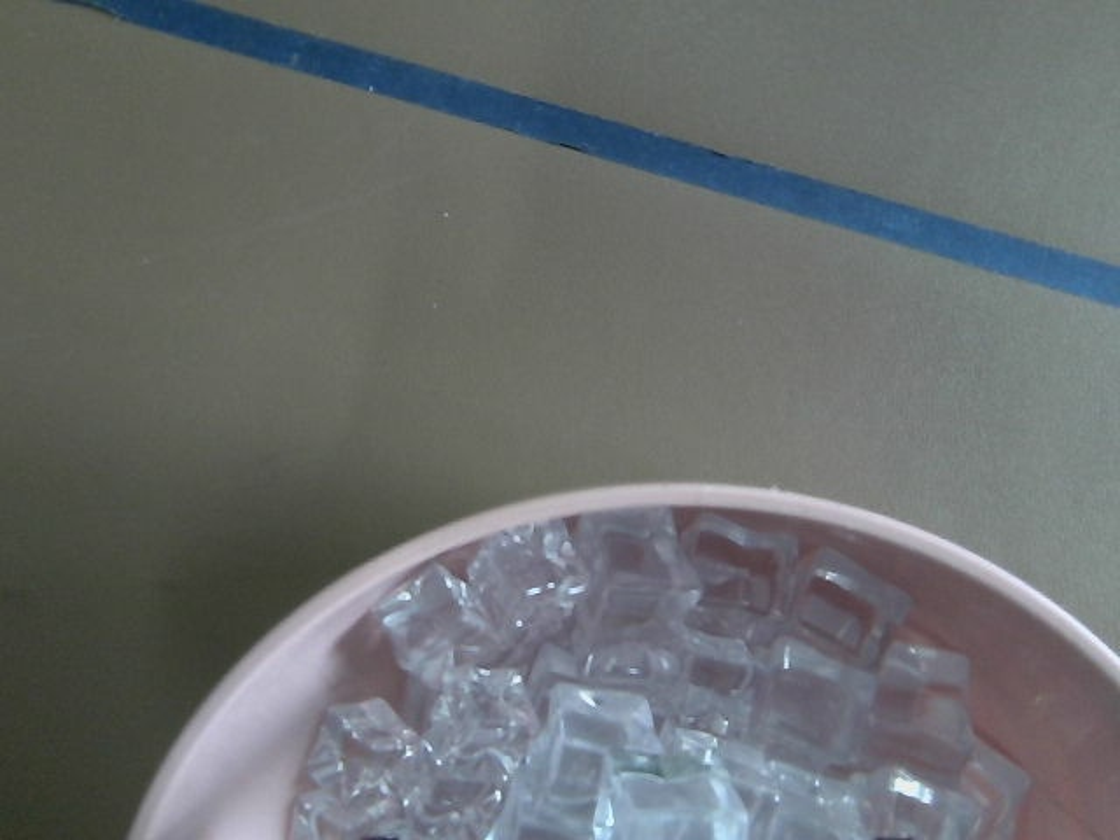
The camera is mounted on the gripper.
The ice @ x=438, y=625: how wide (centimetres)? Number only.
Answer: 2.2
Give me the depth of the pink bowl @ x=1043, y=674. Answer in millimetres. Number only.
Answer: 151
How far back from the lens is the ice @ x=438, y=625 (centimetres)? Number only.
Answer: 17.4
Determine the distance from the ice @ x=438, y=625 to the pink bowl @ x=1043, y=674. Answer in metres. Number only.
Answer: 0.119
